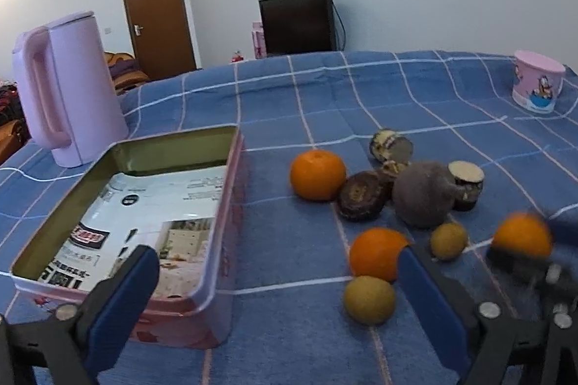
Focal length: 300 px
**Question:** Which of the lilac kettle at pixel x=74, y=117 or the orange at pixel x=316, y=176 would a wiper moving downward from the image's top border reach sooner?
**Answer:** The lilac kettle

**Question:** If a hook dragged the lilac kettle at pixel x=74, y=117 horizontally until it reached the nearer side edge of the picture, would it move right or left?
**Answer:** Left

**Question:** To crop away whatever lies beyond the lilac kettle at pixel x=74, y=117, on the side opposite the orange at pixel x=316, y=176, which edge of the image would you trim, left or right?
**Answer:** Left

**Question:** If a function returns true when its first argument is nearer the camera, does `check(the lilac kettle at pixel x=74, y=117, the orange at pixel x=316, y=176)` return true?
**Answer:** No

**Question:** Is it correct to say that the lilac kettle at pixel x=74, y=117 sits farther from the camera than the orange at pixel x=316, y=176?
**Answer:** Yes

